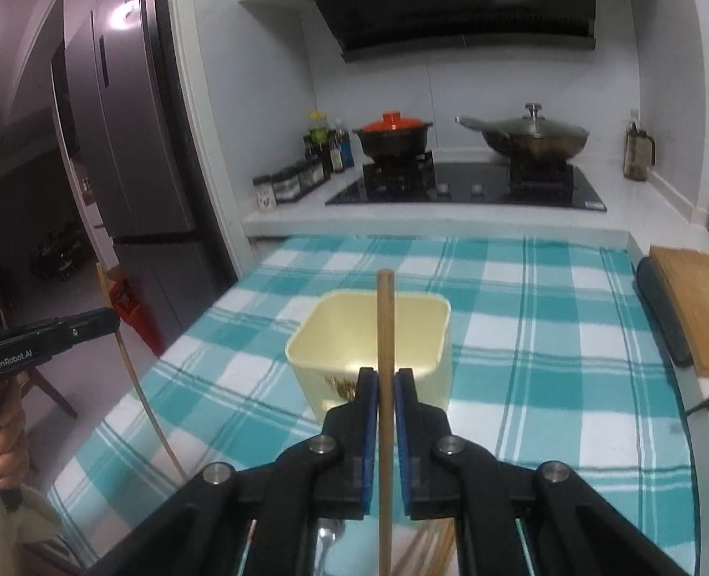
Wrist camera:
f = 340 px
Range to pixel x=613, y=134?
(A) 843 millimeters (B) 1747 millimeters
(A)
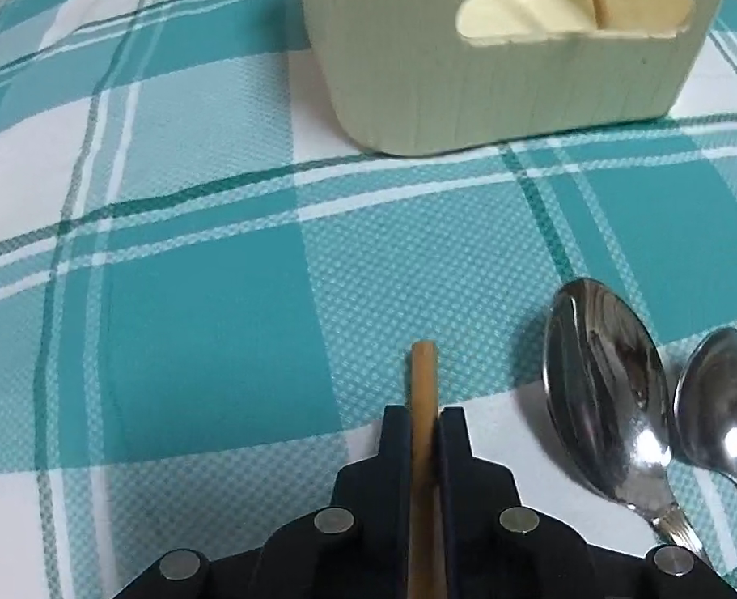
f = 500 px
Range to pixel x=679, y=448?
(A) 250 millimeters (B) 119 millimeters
(B)
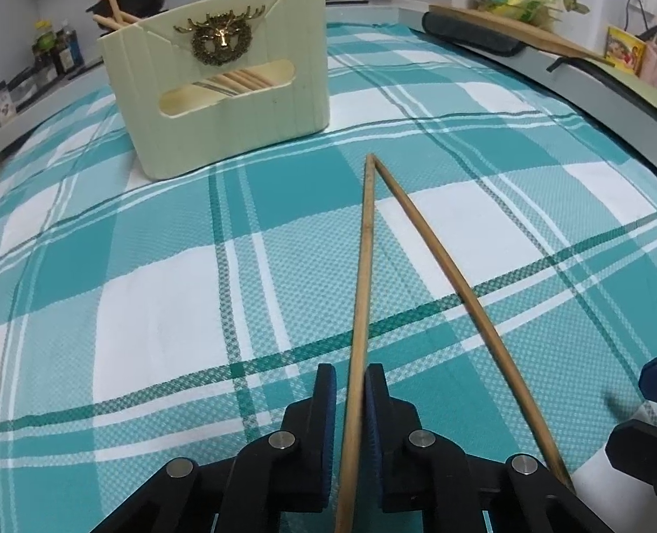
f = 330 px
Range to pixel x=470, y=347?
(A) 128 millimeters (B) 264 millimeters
(A)
